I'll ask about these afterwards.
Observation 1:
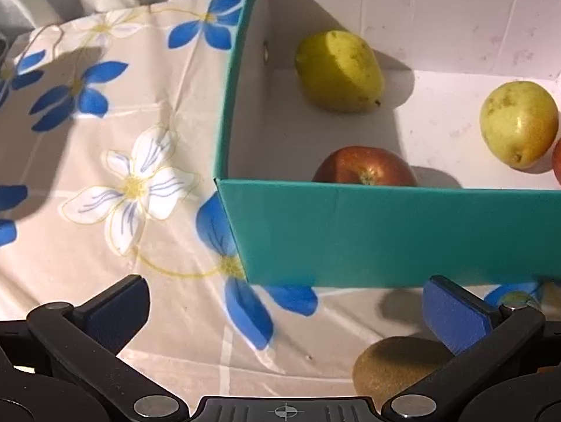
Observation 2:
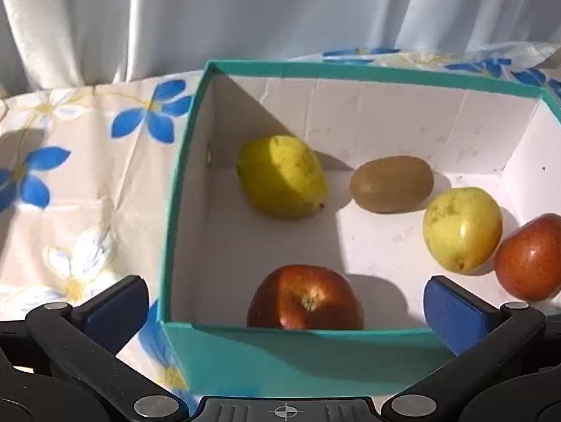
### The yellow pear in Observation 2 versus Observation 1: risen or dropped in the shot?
Dropped

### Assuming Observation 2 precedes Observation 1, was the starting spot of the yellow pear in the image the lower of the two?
Yes

